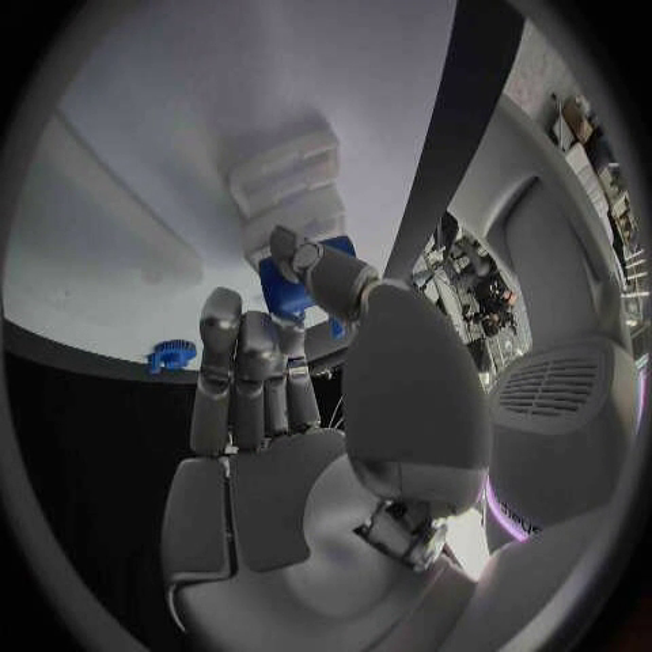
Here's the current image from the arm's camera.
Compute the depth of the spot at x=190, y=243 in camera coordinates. It's about 100 millimeters away.
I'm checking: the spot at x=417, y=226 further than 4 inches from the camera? Yes
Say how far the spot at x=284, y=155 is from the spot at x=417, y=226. Close to 158 millimeters.
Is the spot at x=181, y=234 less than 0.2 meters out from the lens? Yes
